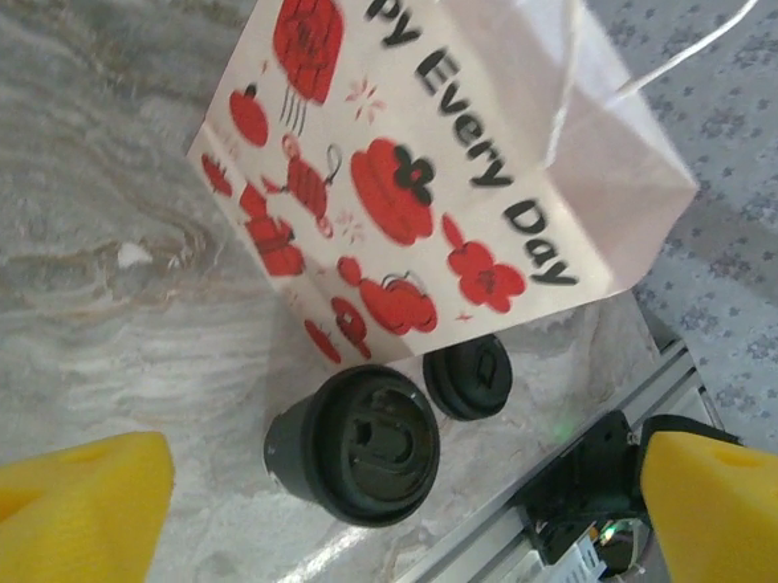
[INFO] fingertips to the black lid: 192mm
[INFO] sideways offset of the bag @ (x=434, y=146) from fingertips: right by 12mm
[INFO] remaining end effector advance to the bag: 164mm
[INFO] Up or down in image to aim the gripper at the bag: up
